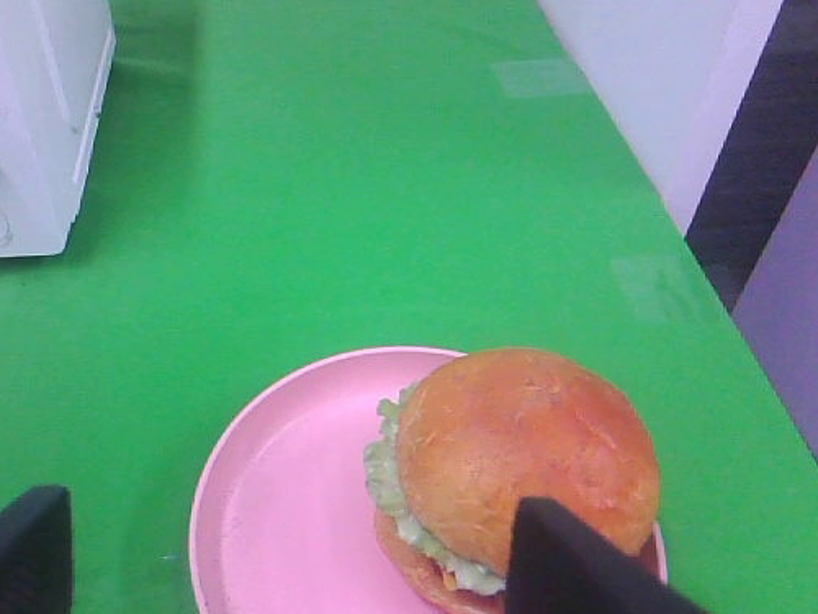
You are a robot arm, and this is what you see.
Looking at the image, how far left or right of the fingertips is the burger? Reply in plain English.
The arm's lateral step to align the jaws with the burger is 8.5 centimeters to the right.
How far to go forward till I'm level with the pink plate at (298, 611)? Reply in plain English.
The remaining forward travel before the fingers are even with the pink plate is 19.9 centimeters.
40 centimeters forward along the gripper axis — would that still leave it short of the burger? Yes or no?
No
